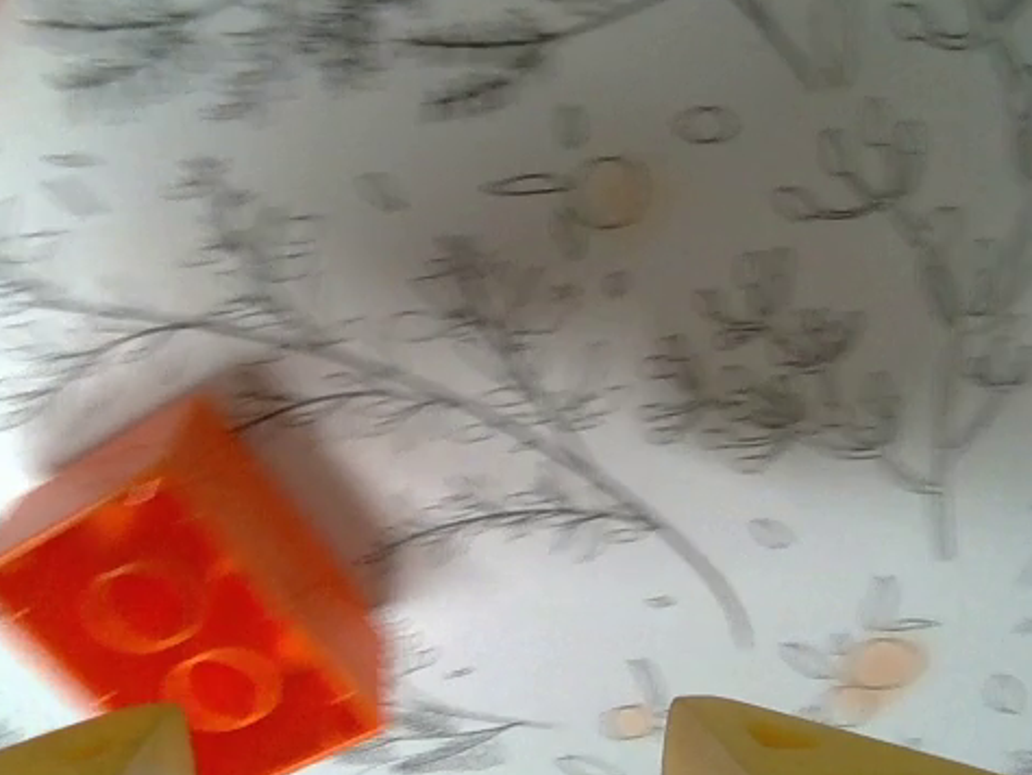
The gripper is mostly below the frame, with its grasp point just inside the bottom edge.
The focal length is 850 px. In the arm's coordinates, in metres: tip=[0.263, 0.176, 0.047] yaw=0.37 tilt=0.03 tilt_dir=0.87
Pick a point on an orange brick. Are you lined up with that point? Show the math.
Orange brick: at (183, 599)
Where the gripper would land: (417, 551)
Gap right in the image: about -0.029 m
Gap up in the image: about 0.008 m (as if seen from straight overhead; perspective puts the point's pixel below the landing spot)
Image right, in the arm's axes = (cos(yaw), sin(yaw)) = (cos(0.37), sin(0.37)) = (0.932, 0.362)
Image up, in the arm's axes = (-sin(yaw), cos(yaw)) = (-0.362, 0.932)
Move = gap right * image right + gap up * image up = -0.029 * (0.932, 0.362) + 0.008 * (-0.362, 0.932) = (-0.030, -0.003) m
Target = tip + move = (0.263, 0.176) + (-0.030, -0.003) = (0.233, 0.173) m
Length of the move = sqrt((-0.030)^2 + (-0.003)^2) = 0.030 m
Lined up (within 0.02 m)? 0.030 >= 0.02, so no
